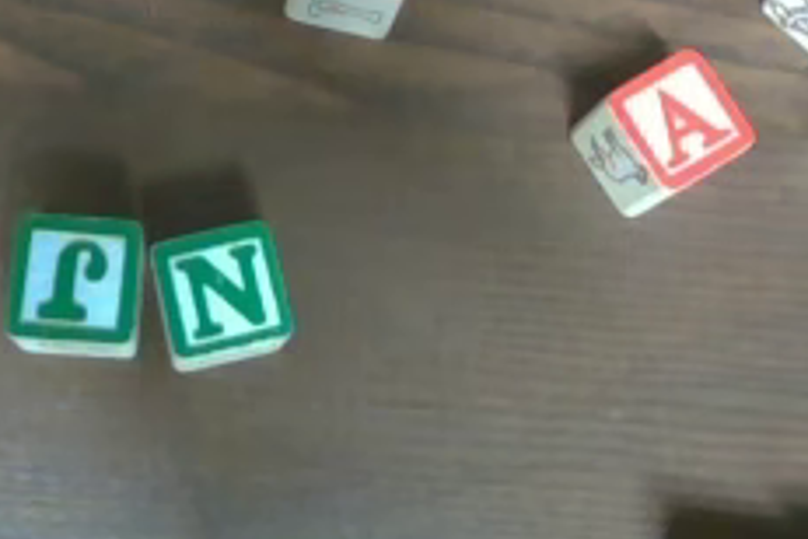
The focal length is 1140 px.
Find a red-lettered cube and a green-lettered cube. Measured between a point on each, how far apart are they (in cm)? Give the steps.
Red-lettered cube: at (662, 131), depth ~ 29.1 cm
Green-lettered cube: at (82, 253), depth ~ 27.2 cm
Gap in the image plane ~ 14.9 cm
Depth gap = 29.1 - 27.2 = 1.9 cm
Straight-line distance = sqrt(gap in the image plane**2 + depth gap**2) = sqrt(14.9**2 + 1.9**2) = 15.0 cm
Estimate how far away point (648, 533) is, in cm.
29.6
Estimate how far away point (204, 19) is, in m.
0.32
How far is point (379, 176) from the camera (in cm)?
31.4
